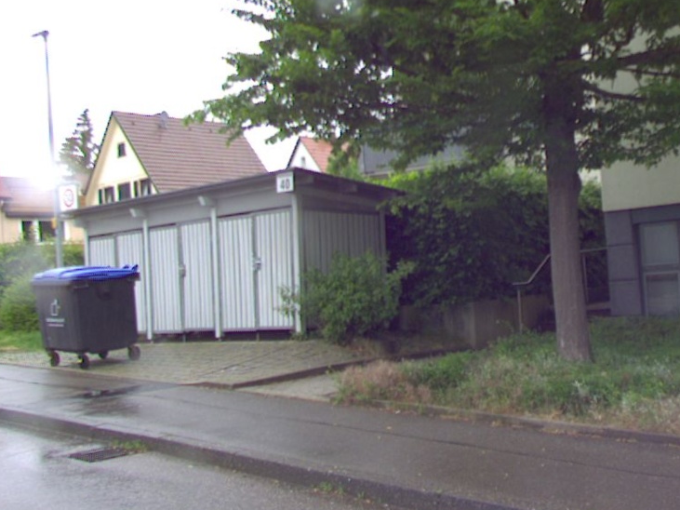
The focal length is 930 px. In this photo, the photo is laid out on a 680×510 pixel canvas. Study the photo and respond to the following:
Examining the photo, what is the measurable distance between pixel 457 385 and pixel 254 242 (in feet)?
17.8

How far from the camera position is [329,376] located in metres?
11.0

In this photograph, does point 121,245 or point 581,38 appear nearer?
point 581,38

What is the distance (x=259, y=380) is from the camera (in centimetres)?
1038

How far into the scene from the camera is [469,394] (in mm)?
8073

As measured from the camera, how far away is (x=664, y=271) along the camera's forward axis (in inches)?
502

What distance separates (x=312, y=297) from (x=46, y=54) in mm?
10971

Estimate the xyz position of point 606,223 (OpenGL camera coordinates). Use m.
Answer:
(3.87, 0.43, -13.16)

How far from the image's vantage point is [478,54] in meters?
7.98

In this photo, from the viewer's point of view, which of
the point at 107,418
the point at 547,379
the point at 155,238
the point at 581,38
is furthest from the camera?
the point at 155,238

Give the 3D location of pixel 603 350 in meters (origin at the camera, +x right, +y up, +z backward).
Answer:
(2.54, -0.90, -8.75)

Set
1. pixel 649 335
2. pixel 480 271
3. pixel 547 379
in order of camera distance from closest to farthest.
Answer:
pixel 547 379
pixel 649 335
pixel 480 271

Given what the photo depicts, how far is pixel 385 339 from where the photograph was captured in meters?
12.2

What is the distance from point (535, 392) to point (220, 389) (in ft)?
12.8

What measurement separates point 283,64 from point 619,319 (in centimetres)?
583

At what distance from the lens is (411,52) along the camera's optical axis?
8.61 meters

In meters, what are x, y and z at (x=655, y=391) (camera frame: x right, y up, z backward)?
(2.60, -1.09, -7.43)

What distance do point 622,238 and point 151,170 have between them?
4393 centimetres

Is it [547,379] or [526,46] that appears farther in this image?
[547,379]

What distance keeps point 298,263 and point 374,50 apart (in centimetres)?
441

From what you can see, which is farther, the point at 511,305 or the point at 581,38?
the point at 511,305

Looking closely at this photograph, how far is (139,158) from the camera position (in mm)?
54513

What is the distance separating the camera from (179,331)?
1459cm
